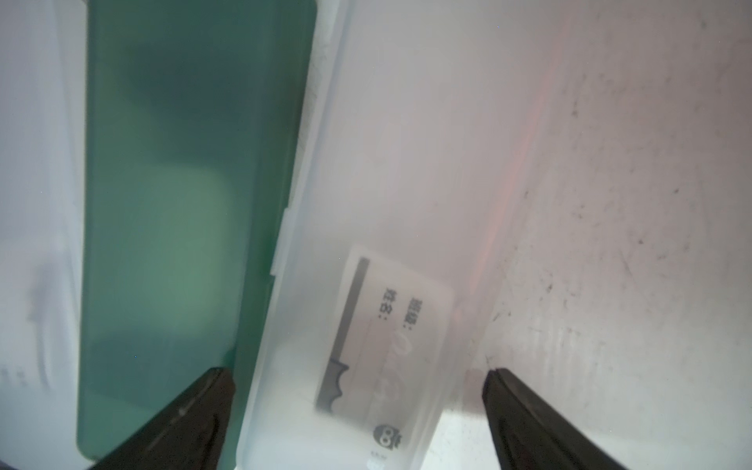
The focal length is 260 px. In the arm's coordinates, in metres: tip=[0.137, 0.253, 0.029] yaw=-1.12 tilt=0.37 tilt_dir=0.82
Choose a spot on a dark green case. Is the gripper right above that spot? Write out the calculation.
Dark green case: pixel (183, 203)
Spot straight below the gripper: (376, 351)
Gap right in the image ≈ -0.071 m
Gap up in the image ≈ 0.061 m
Image right, in the arm's axes = (cos(yaw), sin(yaw)) = (cos(-1.12), sin(-1.12)) = (0.436, -0.900)
Image up, in the arm's axes = (-sin(yaw), cos(yaw)) = (0.900, 0.436)
Move = gap right × image right + gap up × image up = -0.071 × (0.436, -0.900) + 0.061 × (0.900, 0.436) = (0.024, 0.090) m
Target = tip + move = (0.137, 0.253) + (0.024, 0.090) = (0.161, 0.343) m
Distance to move = √(0.024² + 0.090²) = 0.093 m
Lined up (within 0.02 m)? 0.093 ≥ 0.02, so no
